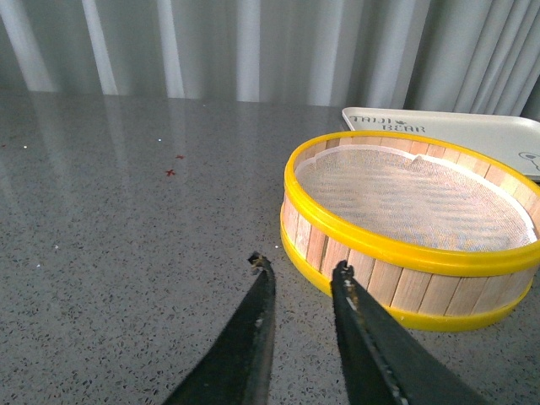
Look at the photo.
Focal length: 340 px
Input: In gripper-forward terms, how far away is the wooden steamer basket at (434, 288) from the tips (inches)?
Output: Approx. 3.2 in.
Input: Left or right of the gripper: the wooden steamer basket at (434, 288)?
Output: Confirmed: right.
